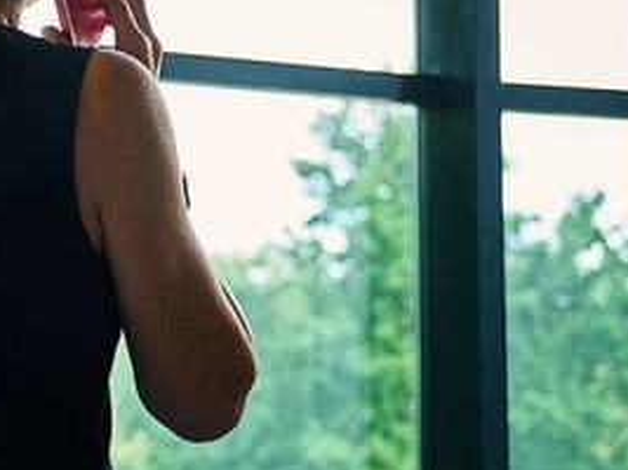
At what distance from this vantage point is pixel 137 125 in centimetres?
123

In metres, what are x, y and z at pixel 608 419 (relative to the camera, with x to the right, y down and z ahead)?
(0.50, 0.31, 3.21)

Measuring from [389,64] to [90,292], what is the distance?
194 cm

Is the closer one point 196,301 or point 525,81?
point 196,301

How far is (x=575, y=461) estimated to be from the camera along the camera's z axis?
3.18 meters

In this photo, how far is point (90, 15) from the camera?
4.83 ft

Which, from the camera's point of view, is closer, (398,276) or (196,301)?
(196,301)

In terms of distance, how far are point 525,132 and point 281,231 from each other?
18.9 inches

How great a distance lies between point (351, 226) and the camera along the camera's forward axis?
3.08 m

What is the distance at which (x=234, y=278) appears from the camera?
298 centimetres

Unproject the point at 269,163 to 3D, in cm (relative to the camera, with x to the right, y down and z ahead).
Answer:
(-7, -12, 301)

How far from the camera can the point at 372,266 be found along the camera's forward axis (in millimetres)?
3106

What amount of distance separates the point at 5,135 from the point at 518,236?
203cm

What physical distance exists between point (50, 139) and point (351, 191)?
189 centimetres

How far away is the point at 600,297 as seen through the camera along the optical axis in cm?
322

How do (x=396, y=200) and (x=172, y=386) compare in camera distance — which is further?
(x=396, y=200)

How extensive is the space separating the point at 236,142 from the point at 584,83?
65 centimetres

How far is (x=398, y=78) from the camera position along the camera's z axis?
10.1ft

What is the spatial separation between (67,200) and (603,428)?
2.13 meters

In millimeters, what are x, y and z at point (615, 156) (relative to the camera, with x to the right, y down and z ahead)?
(521, -137, 3242)

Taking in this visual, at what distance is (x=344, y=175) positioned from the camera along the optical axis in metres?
3.07
